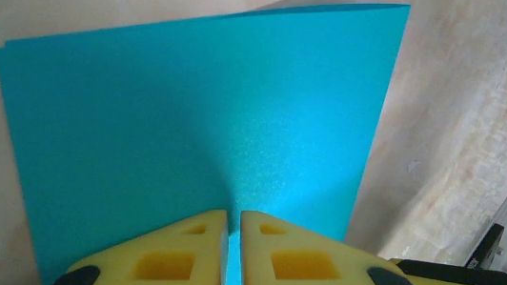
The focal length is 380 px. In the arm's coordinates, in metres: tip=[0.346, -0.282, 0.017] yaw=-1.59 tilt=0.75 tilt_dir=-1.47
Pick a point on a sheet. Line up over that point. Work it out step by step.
Sheet: pixel (197, 108)
Where the gripper would land: (226, 224)
Offset right in the image: about -0.010 m
Offset up in the image: about 0.036 m
Image right, in the arm's axes = (cos(yaw), sin(yaw)) = (cos(-1.59), sin(-1.59)) = (-0.019, -1.000)
Image up, in the arm's axes = (-sin(yaw), cos(yaw)) = (1.000, -0.019)
Move = offset right * image right + offset up * image up = -0.010 * (-0.019, -1.000) + 0.036 * (1.000, -0.019) = (0.036, 0.009) m
Target = tip + move = (0.346, -0.282) + (0.036, 0.009) = (0.382, -0.273) m
Distance to move = sqrt(0.036^2 + 0.009^2) = 0.037 m
Lined up before the move (within 0.02 m)? 0.037 >= 0.02, so no
